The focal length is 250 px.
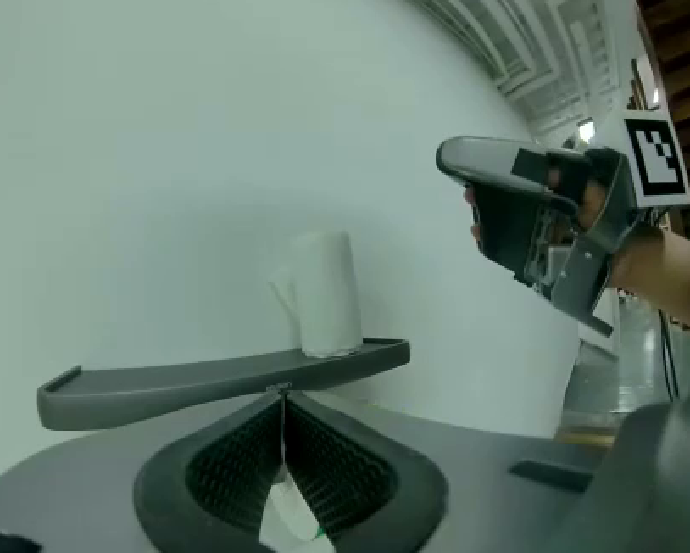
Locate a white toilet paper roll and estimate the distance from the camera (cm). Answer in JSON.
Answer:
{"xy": [324, 287], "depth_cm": 22.7}

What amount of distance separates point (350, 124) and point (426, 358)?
1.344 feet

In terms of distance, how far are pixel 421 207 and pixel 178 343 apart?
45.0 centimetres

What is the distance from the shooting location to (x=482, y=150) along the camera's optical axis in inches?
6.40

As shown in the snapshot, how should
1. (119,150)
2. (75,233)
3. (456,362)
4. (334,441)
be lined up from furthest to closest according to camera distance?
(456,362)
(119,150)
(75,233)
(334,441)

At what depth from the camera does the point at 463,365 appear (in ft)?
1.67

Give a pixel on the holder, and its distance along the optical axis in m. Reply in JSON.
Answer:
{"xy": [194, 389], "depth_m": 0.125}

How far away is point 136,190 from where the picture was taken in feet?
0.62

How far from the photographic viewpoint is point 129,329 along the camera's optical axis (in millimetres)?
173

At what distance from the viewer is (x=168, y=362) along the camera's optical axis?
192 millimetres

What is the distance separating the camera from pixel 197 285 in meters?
0.22

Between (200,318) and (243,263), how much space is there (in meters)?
0.07

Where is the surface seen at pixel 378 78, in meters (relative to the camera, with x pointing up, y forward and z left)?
(0.438, 0.498, -0.097)

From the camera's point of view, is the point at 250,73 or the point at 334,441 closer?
the point at 334,441

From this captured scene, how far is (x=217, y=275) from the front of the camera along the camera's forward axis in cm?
23.4

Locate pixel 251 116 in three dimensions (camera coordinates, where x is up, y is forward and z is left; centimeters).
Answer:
(21.1, 28.3, 11.3)

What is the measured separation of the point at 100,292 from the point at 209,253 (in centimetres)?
11.1

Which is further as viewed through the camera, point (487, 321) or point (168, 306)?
point (487, 321)

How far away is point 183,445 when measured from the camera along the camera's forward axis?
5.6 cm
